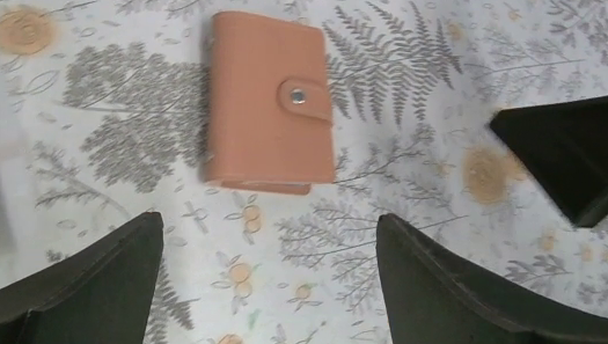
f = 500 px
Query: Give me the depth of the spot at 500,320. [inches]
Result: about 3.0 inches
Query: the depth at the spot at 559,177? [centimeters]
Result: about 24.4 centimeters
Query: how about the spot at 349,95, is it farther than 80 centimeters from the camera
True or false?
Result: false
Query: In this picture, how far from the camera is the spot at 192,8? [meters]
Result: about 0.316 meters
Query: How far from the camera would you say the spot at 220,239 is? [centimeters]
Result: about 29.2 centimeters
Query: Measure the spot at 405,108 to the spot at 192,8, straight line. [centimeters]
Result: about 17.0 centimeters
